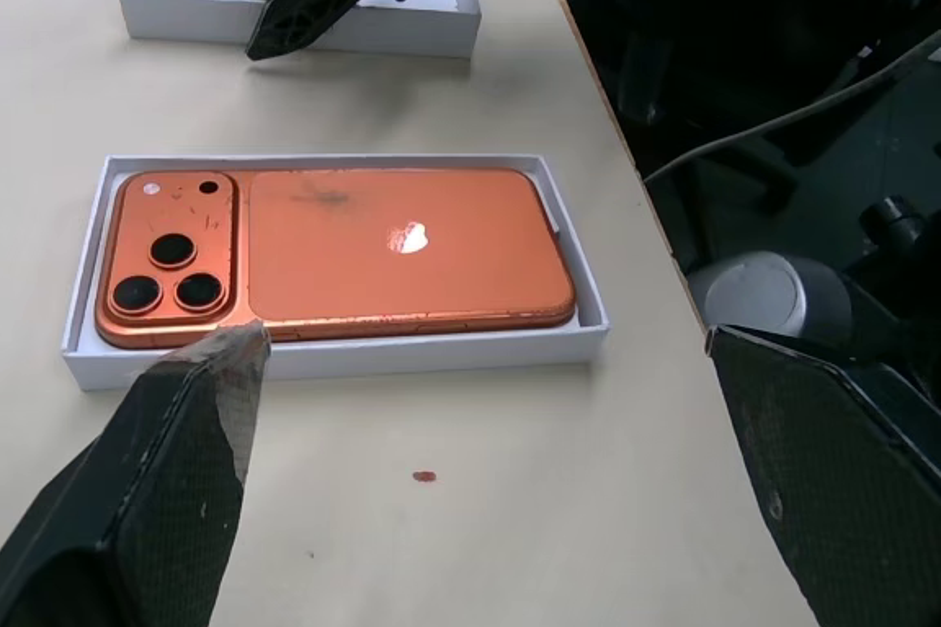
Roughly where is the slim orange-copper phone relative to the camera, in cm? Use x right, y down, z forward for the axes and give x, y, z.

-3.8, -1.7, 23.0

